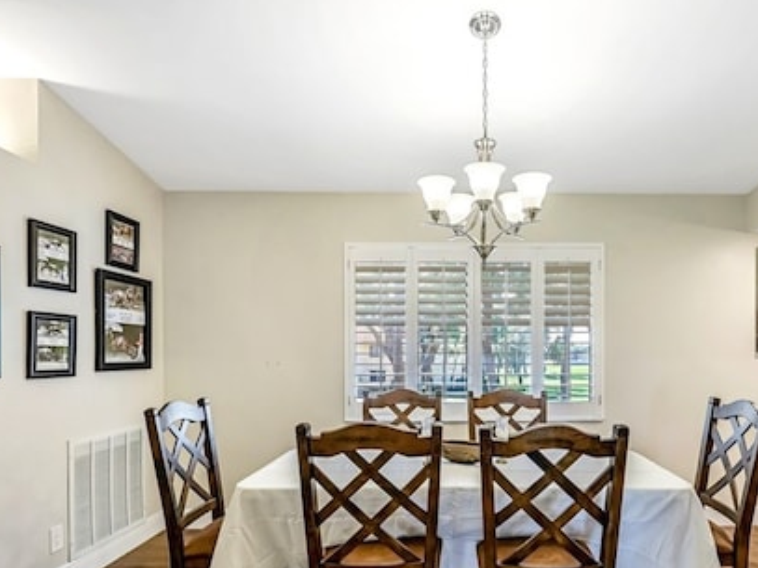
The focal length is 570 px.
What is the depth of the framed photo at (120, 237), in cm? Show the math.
Opposite edges: (122, 214), (122, 269)
Real span ≈ 34.4 cm
Apparent span = 269 − 214 = 55 px
Depth = focal length × real span ÷ apparent span = 570 × 34.4 ÷ 55 = 356.5 cm
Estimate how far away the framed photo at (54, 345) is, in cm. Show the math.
Opposite edges: (51, 312), (51, 378)
Real span ≈ 34.0 cm
Apparent span = 378 − 312 = 66 px
Depth = focal length × real span ÷ apparent span = 570 × 34.0 ÷ 66 = 293.6 cm
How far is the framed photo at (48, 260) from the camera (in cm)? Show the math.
Opposite edges: (51, 223), (51, 289)
Real span ≈ 34.3 cm
Apparent span = 289 − 223 = 66 px
Depth = focal length × real span ÷ apparent span = 570 × 34.3 ÷ 66 = 296.2 cm
